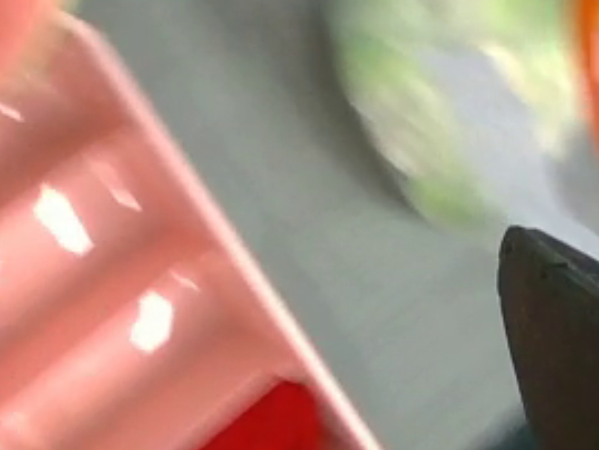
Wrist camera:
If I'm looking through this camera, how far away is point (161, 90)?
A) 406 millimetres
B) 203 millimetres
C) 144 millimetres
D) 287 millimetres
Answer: A
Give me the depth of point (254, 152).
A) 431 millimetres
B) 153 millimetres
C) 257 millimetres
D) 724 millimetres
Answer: A
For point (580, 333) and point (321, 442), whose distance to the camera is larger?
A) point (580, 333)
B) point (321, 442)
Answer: B
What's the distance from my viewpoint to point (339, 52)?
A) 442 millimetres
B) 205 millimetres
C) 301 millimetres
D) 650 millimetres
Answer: A
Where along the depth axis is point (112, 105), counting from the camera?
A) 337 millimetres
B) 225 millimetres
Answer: A
